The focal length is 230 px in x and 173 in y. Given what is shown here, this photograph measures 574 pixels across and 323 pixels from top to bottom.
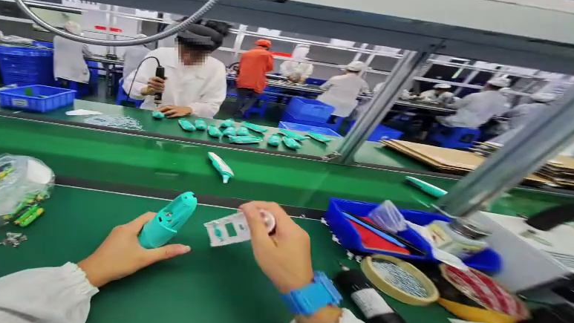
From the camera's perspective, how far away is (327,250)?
1.538 ft

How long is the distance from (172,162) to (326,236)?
2.625 ft

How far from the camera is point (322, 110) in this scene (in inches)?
139.38

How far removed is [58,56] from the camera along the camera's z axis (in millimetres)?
2009

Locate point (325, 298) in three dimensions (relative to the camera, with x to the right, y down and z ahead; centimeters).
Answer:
(2.8, 16.5, 26.3)

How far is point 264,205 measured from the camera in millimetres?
296

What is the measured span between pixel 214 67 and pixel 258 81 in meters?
2.367

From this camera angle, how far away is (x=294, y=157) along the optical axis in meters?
0.910

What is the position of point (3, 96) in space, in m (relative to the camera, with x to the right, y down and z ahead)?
(-0.887, -0.276, 0.461)

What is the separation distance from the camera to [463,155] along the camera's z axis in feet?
4.227

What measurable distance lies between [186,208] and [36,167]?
28.4cm

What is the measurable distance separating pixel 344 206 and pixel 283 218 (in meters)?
0.265

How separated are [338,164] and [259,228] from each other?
2.261ft

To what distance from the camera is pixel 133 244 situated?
0.800ft

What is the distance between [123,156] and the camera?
3.139 ft

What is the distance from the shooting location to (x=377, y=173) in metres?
0.972

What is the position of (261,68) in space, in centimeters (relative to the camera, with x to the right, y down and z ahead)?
(-29.7, -164.6, 316.6)
